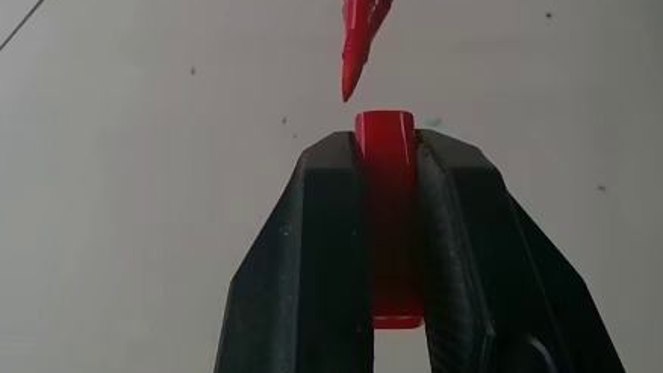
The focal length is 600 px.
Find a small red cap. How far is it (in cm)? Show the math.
Position in the image: (386, 144)
Opposite edges: (384, 111), (393, 328)
Span in pixels = √((393 − 384)² + (328 − 111)²) = 217 px
Actual span ≈ 3.3 cm
Depth = focal length × actual span / span in pixels = 600 × 3.3 / 217 = 9.1 cm
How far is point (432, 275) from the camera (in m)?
0.077
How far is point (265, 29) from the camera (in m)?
0.239
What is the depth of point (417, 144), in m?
0.093
